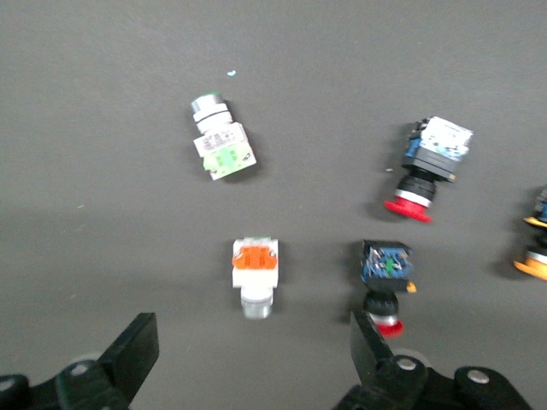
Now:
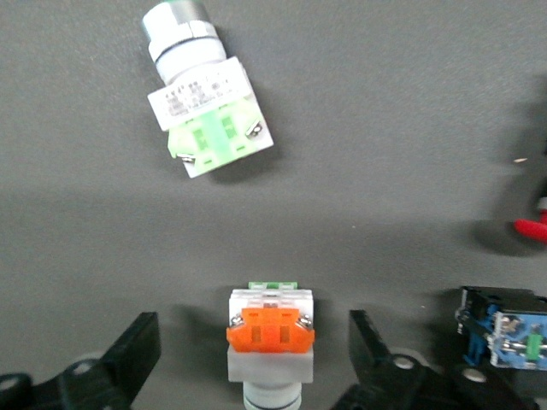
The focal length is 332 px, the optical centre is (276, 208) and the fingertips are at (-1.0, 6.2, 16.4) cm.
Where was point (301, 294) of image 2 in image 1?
[271, 241]
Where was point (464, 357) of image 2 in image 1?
[362, 278]
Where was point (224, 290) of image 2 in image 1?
[230, 242]
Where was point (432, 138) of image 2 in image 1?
[342, 158]
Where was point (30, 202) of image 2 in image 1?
[122, 193]
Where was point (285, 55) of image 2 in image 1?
[263, 115]
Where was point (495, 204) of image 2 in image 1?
[377, 193]
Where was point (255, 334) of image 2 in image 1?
[247, 260]
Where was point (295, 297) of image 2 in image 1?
[268, 243]
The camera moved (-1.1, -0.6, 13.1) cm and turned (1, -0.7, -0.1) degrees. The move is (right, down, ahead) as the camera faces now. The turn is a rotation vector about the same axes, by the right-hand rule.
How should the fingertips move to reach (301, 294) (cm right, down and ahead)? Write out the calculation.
In image 1: (271, 241)
Lens distortion: small
Corrected for the turn = (271, 241) rotated by (-1, 0.7, 0.1) degrees = (275, 247)
Disparity in y = 247 - 294 = -47 px
Pixels from centre = 247 - 208 = 39 px
Depth = (focal length · move down - pixels from centre · move ahead) / disparity = (332 · (-0.6) - 39 · 13.1) / (-47) = (-199.2 - 510.9) / (-47) = -710.1 / (-47) = 15.1 cm
Right of the camera = (x - centre x) · depth / focal length = (301 - 276) · 15.1 / 332 = 1.1 cm
Down from the camera = (y - centre y) · depth / focal length = (294 - 208) · 15.1 / 332 = 3.9 cm
Offset = (right, down, depth) - fingertips = (1.1, 3.9, 15.1) - (-1.0, 6.2, 16.4) = (2.1, -2.3, -1.3) cm
Between the fingers? no
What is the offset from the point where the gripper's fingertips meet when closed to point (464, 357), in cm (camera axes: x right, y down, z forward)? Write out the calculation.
In image 1: (362, 278)
Lens distortion: small
Corrected for the turn = (362, 278) rotated by (-1, 0.7, 0.1) degrees = (367, 284)
Disparity in x = 367 - 464 = -97 px
Pixels from centre = 367 - 276 = 91 px
Depth = (focal length · move right - pixels from centre · move ahead) / disparity = (332 · (-1.1) - 91 · 13.1) / (-97) = (-365.2 - 1192.1) / (-97) = -1557.3 / (-97) = 16.1 cm
Right of the camera = (x - centre x) · depth / focal length = (464 - 276) · 16.1 / 332 = 9.1 cm
Down from the camera = (y - centre y) · depth / focal length = (357 - 208) · 16.1 / 332 = 7.2 cm
Offset = (right, down, depth) - fingertips = (9.1, 7.2, 16.1) - (-1.0, 6.2, 16.4) = (10.1, 1.0, -0.3) cm
Between the fingers? no
